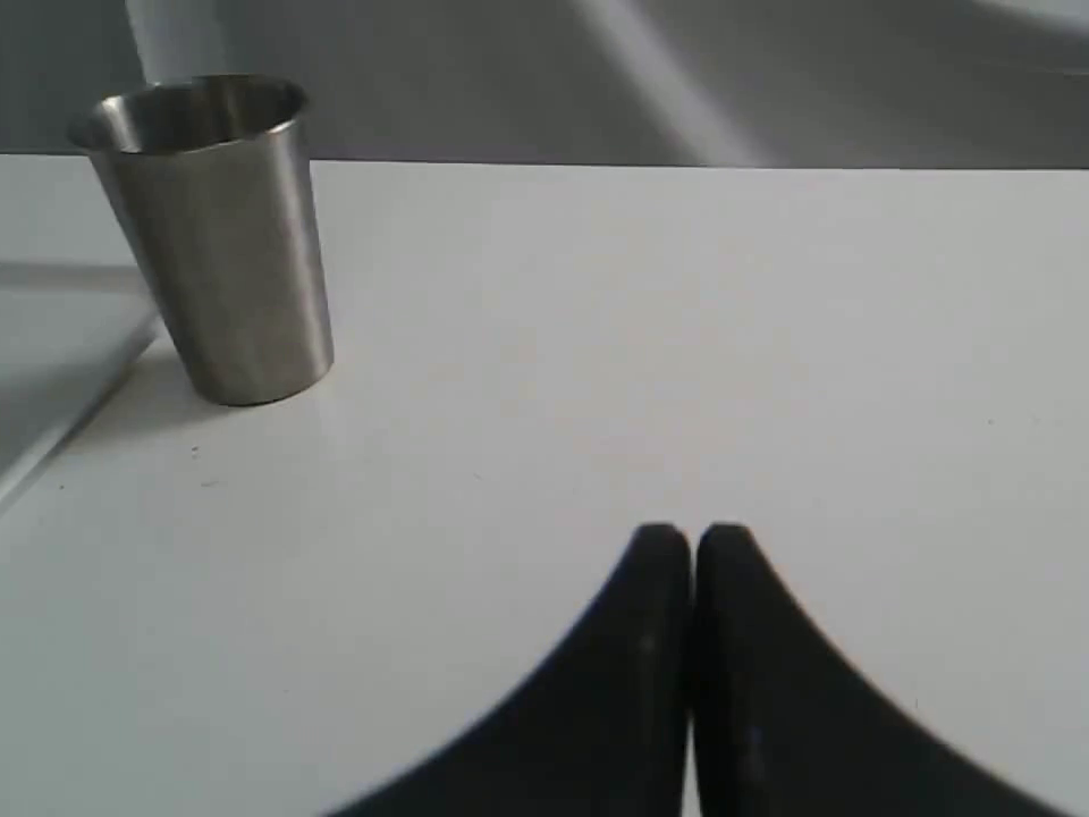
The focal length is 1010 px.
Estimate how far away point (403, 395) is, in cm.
46.1
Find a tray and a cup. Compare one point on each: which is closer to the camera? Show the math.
Tray: at (25, 386), depth ≈ 45.8 cm
Cup: at (218, 238), depth ≈ 40.2 cm
Comparison: 40.2 < 45.8
Closer: cup
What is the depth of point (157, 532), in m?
0.382
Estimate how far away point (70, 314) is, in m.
0.513
